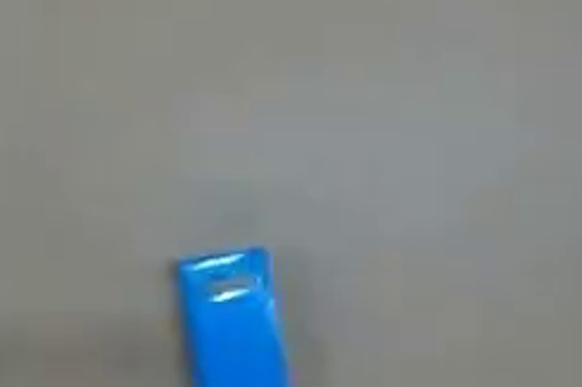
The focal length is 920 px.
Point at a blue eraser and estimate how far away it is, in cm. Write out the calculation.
Position in the image: (229, 297)
Edge pixels: (188, 351), (282, 337)
Apparent size = √((282 − 188)² + (351 − 337)²) = 95 px
True size ≈ 5.6 cm
Distance = focal length × true size / apparent size = 920 × 5.6 / 95 = 54.2 cm
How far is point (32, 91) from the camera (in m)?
0.569
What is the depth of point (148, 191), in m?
0.571
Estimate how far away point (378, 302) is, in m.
0.573
